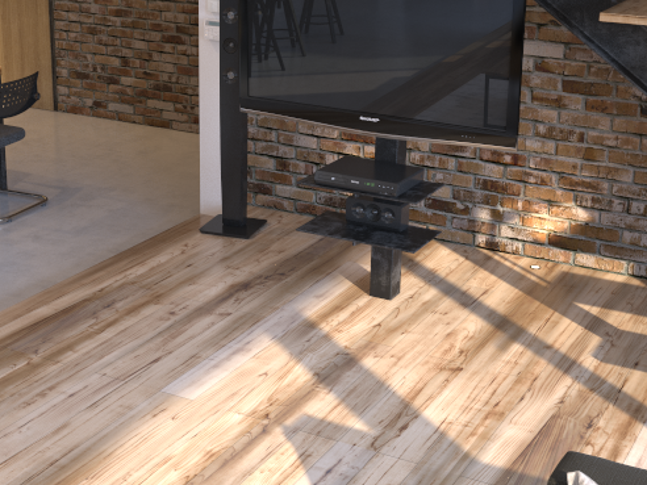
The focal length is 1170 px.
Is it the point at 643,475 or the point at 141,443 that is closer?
the point at 643,475

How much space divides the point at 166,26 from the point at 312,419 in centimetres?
483

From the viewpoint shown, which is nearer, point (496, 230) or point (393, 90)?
point (393, 90)

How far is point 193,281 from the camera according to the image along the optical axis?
16.7 ft

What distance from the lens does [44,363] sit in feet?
14.1

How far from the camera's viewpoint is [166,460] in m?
3.67

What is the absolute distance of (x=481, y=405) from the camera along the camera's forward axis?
13.4 ft

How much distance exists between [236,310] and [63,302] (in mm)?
718

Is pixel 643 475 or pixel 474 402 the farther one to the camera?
pixel 474 402

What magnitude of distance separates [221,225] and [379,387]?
5.94 ft

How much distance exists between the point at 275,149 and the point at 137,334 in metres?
1.69

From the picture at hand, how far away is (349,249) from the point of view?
5519 mm

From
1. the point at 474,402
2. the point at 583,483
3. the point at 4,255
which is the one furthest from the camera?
the point at 4,255

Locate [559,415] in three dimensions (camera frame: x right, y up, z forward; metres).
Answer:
(0.80, -0.59, 4.01)

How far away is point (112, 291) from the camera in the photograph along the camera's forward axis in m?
4.96

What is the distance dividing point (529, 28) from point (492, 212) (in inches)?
34.8

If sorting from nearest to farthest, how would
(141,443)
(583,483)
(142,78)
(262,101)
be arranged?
1. (583,483)
2. (141,443)
3. (262,101)
4. (142,78)

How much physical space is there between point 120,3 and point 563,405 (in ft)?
17.3

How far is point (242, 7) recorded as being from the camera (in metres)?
4.68

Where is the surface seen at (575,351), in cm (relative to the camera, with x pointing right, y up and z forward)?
(96, -42, 450)

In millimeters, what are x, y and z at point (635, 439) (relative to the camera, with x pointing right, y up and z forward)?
(1022, -643, 3875)

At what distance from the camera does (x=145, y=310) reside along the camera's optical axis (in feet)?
15.6

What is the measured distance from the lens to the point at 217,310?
4788 millimetres
